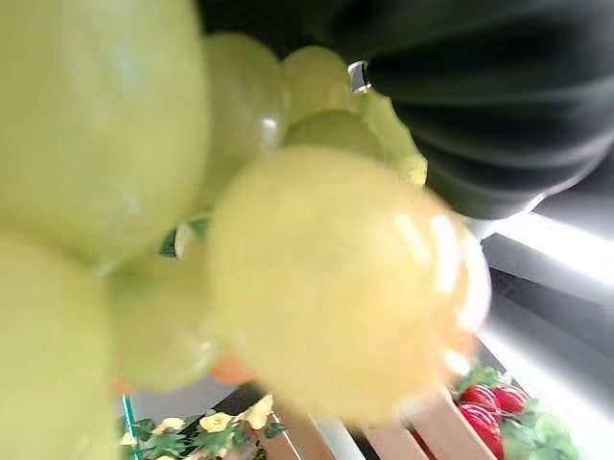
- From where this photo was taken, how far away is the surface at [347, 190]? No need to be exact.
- around 7 cm
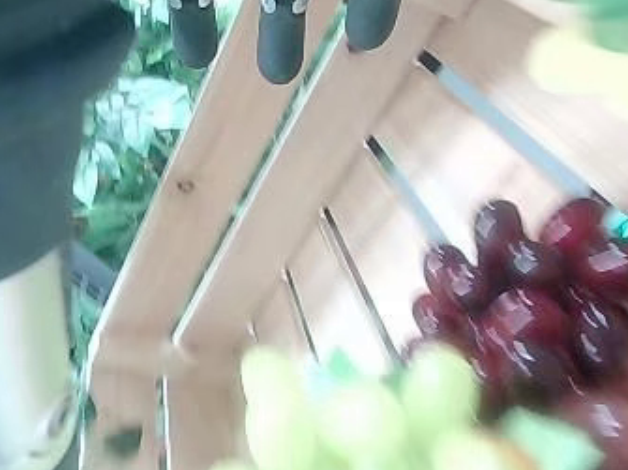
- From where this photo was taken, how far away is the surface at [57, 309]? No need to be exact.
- around 8 cm
